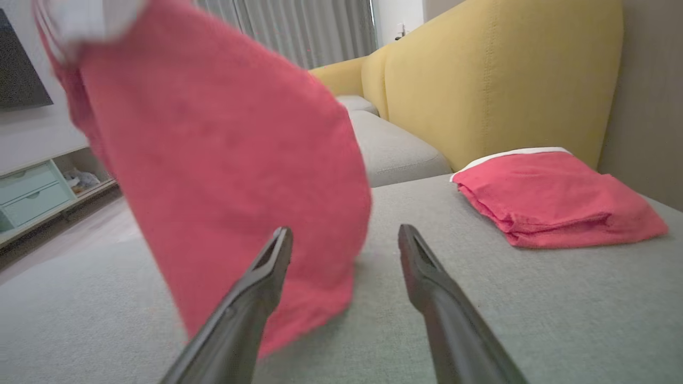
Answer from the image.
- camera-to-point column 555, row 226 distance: 253 millimeters
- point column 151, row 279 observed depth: 325 millimeters
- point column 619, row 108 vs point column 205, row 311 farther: point column 619, row 108
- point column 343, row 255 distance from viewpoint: 234 millimeters
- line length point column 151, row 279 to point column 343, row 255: 261 millimeters
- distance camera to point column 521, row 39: 479 millimeters
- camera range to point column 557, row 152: 342 millimeters
